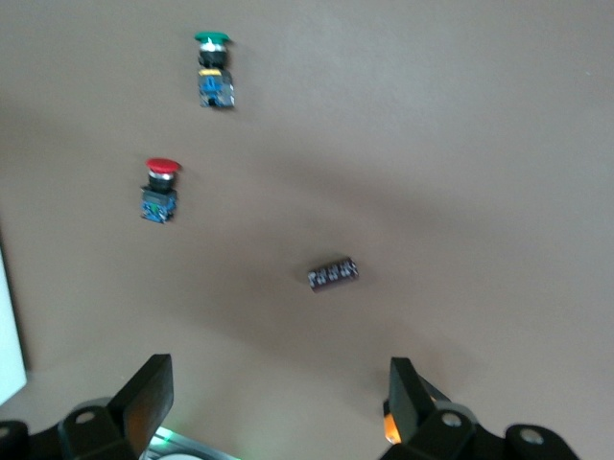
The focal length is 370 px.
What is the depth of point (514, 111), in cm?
41.9
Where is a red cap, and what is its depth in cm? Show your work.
Pixel: (158, 165)
Opposite edges: (147, 166), (179, 166)
Size in the image = 179 - 147 = 32 px
True size ≈ 3.8 cm
Distance = focal length · true size / size in the image = 370 · 3.8 / 32 = 43.9 cm
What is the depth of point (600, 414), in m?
0.53
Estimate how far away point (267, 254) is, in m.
0.51
